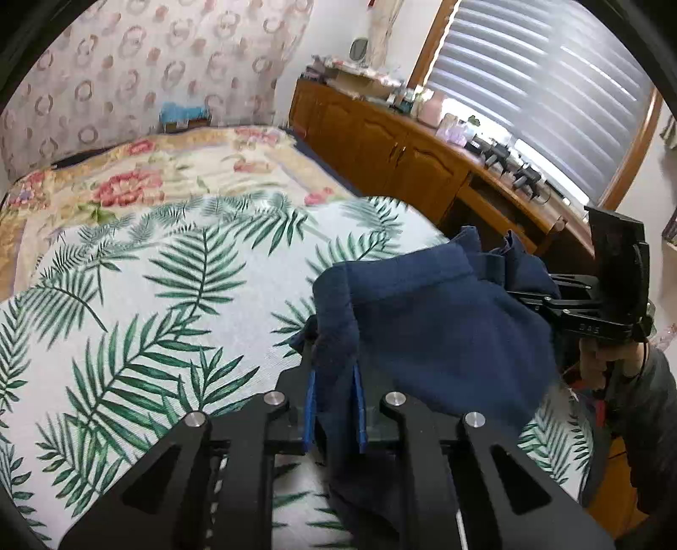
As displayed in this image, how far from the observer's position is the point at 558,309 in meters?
0.167

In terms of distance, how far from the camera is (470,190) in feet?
3.321

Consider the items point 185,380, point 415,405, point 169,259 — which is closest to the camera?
point 415,405

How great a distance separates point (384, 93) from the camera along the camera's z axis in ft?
4.235

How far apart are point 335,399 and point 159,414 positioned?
10.7 centimetres

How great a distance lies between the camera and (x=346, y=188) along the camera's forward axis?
927mm

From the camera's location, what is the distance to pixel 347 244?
25.3 centimetres

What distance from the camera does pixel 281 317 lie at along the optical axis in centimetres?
18.1

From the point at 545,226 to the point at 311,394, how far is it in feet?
3.811

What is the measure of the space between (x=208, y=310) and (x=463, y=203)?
1.276m

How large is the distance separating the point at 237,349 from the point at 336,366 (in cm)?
8.2

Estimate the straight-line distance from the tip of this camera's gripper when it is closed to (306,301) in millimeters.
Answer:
72

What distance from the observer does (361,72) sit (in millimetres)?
1154

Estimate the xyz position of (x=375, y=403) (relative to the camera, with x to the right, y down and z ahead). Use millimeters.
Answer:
(13, 39, 77)

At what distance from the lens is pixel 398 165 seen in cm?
125.0

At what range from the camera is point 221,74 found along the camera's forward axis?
1.189 metres

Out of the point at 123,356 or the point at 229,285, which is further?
the point at 229,285

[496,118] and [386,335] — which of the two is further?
[496,118]

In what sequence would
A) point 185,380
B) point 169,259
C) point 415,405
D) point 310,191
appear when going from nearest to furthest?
point 415,405 → point 185,380 → point 169,259 → point 310,191

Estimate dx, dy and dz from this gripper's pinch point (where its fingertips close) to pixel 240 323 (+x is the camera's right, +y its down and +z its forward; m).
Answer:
(-0.065, -0.007, 0.037)

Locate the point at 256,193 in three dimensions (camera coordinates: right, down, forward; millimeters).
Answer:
(-241, -269, 733)

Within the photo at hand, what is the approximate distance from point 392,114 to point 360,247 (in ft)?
4.276

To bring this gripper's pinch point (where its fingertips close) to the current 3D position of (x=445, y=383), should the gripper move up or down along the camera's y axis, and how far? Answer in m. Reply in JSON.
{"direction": "down", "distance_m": 0.027}

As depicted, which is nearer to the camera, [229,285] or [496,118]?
[229,285]

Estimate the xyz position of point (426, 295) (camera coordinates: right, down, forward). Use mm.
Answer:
(58, 9, 161)

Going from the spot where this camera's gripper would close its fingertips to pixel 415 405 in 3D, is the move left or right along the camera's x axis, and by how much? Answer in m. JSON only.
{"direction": "right", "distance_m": 0.025}

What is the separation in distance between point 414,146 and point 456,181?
0.938ft
